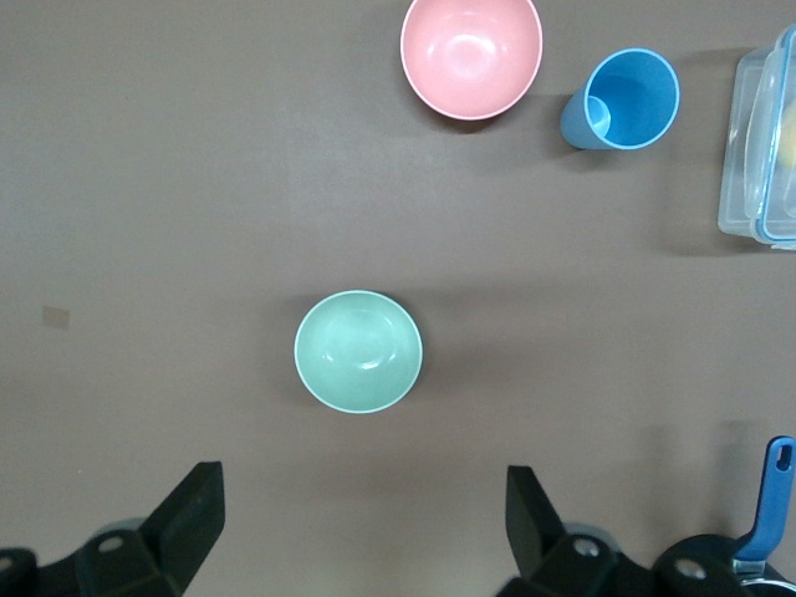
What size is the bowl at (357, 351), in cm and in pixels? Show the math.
Physical size: about 13.6 cm
Edges: (295, 351), (422, 351)
Size in the image = 422 - 295 = 127 px
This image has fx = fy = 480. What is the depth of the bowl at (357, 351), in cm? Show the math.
Depth = focal length * physical size / size in the image = 480 * 13.6 / 127 = 51.4 cm
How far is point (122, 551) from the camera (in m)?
0.103
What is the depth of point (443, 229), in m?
0.534
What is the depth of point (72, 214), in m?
0.526
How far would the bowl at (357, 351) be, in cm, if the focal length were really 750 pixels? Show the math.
Depth = focal length * physical size / size in the image = 750 * 13.6 / 127 = 80.3 cm
